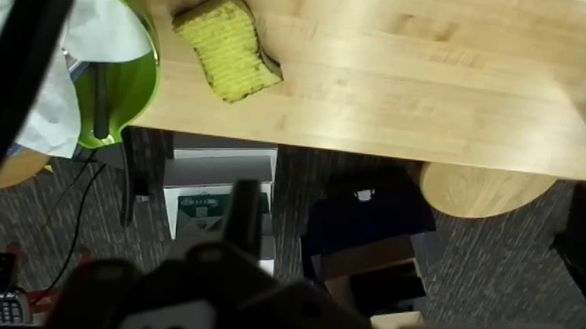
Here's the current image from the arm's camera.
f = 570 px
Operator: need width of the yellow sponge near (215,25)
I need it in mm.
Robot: 64 mm or so.
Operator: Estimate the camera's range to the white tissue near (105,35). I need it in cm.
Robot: Looks like 47.6 cm.
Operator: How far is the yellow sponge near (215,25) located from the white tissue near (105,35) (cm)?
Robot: Around 10.1 cm.
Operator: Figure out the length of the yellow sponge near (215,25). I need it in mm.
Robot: About 106 mm, I think.
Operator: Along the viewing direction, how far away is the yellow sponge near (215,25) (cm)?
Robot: The yellow sponge near (215,25) sits about 53.1 cm away.
